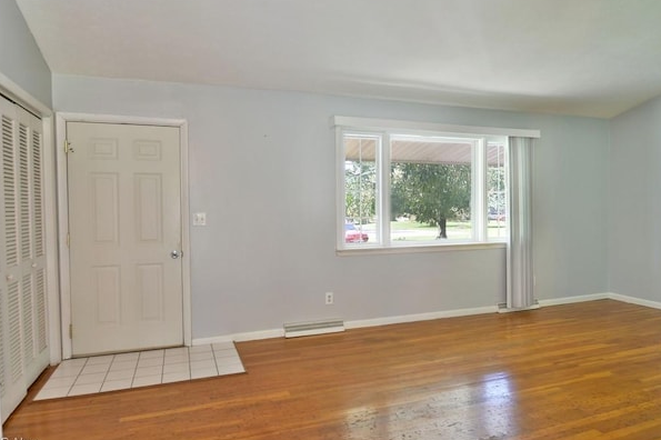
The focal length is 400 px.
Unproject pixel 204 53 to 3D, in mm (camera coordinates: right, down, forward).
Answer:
(-1008, -1335, 3262)

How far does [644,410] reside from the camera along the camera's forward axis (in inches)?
98.5

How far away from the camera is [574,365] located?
10.6 ft

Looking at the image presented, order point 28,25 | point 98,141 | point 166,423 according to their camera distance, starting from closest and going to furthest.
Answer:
point 166,423
point 28,25
point 98,141

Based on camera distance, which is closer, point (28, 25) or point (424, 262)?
point (28, 25)

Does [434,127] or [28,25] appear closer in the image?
[28,25]

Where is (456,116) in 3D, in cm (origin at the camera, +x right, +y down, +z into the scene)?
(144, -119, 461)

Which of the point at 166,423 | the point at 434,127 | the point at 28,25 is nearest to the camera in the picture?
the point at 166,423

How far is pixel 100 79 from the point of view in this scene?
3.46 meters

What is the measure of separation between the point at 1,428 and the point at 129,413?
2.05ft

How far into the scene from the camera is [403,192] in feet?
14.8

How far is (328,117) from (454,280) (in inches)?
92.2

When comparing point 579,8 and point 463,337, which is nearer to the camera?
point 579,8

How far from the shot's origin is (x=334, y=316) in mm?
4176

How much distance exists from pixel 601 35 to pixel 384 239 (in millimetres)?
2629

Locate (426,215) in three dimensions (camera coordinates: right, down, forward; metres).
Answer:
(1.10, -0.06, 4.64)

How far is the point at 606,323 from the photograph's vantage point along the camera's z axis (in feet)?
14.1

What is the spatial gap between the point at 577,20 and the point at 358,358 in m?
3.20

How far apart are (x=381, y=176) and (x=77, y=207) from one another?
9.39 feet

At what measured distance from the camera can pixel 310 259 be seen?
408 centimetres

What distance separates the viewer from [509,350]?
3.56 m

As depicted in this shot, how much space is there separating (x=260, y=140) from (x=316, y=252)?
123cm

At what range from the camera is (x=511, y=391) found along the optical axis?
2.77 metres
